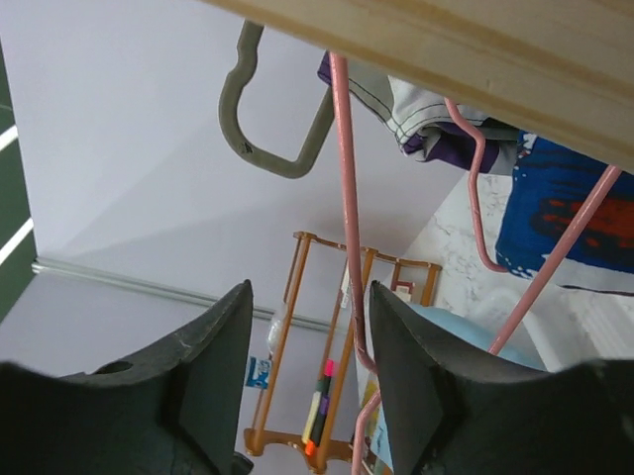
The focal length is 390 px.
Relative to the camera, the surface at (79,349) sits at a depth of 37.4 inches.
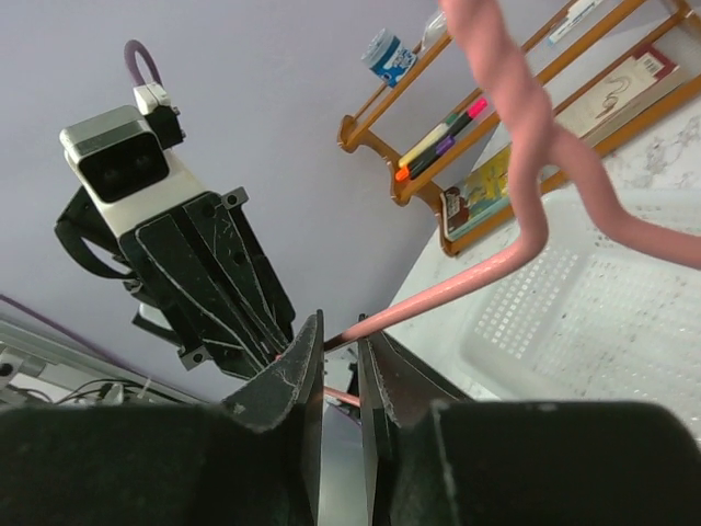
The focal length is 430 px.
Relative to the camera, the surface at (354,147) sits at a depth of 30.8 inches.
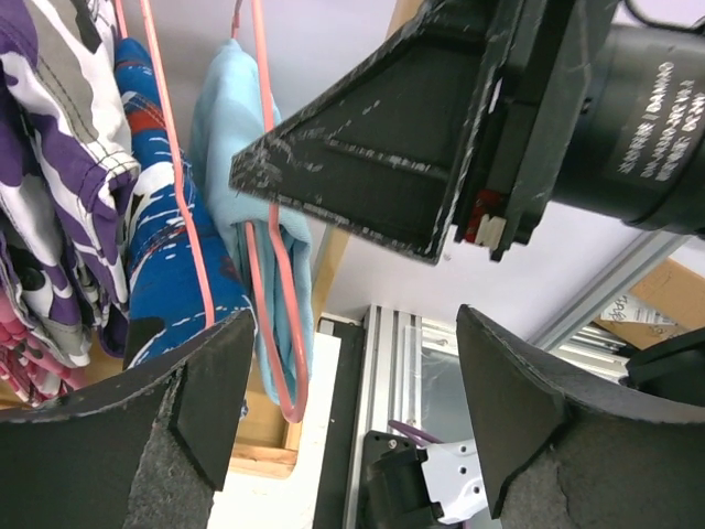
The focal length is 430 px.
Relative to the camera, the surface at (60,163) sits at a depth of 7.4 inches.
